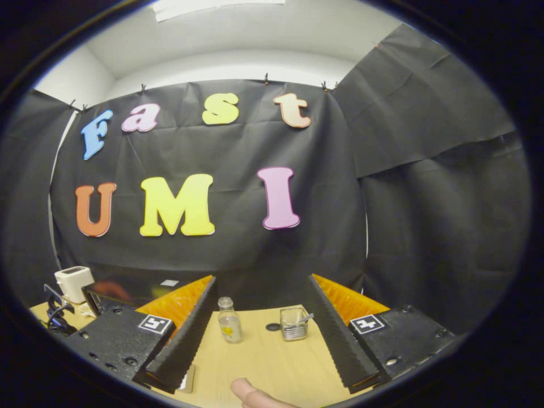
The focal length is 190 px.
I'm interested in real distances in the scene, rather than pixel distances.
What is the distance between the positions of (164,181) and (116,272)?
55.5 centimetres

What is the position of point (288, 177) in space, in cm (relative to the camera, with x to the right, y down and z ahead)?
(7.9, -14.2, 83.6)

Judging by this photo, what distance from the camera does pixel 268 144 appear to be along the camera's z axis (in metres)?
0.847

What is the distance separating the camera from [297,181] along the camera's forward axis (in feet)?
2.733

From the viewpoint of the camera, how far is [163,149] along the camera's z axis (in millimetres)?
745

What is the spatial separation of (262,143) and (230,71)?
2.474 ft

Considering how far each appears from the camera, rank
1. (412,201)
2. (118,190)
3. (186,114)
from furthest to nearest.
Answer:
(186,114)
(118,190)
(412,201)

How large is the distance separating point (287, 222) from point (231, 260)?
0.313 meters

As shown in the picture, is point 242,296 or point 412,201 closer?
point 412,201

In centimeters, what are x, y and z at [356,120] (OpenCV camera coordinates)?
(47.5, -52.3, 83.5)

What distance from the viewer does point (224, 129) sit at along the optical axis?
0.823 meters

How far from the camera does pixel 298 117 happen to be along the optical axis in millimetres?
900

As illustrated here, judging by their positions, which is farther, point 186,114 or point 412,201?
point 186,114

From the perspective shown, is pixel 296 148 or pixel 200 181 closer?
pixel 200 181

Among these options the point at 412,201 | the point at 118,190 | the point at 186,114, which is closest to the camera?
the point at 412,201

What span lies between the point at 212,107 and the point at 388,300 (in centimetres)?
142.3

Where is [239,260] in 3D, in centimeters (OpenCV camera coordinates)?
(-13.8, 27.6, 73.9)

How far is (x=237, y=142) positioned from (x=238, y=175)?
203 millimetres

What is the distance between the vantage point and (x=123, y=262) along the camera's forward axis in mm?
577

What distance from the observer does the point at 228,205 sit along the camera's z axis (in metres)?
0.769

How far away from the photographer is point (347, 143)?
35.95 inches

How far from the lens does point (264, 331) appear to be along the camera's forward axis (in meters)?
0.452

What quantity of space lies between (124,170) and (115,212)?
23.6cm
